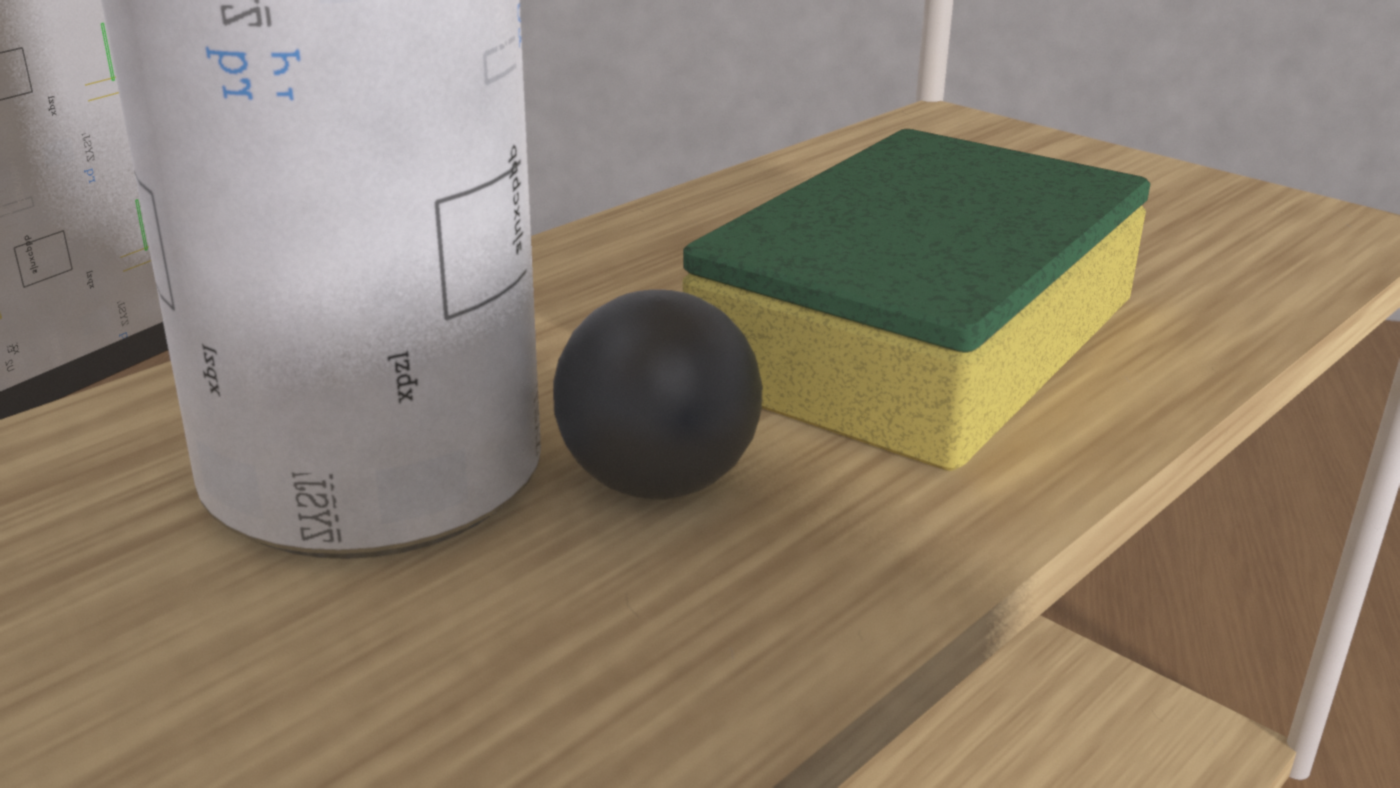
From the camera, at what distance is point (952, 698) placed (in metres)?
0.51

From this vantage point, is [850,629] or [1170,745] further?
[1170,745]

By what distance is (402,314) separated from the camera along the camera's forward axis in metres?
0.22

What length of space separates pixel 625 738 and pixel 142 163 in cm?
11.8

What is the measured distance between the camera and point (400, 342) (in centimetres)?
22.2

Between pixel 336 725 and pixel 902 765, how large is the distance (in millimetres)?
311

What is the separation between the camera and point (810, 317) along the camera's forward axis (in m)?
0.28

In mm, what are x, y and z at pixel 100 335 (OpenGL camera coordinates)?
(-197, 19, -445)

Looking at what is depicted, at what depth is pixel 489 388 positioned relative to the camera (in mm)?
238

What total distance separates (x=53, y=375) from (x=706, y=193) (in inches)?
8.58

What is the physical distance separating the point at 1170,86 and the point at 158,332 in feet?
7.51

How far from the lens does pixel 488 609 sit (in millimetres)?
231

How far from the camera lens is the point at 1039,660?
529mm

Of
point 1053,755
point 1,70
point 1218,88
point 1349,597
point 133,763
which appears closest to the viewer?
point 133,763

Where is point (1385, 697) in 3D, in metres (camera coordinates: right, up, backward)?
(0.269, -0.119, -0.530)

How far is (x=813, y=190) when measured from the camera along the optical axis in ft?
1.04

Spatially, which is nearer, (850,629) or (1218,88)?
(850,629)
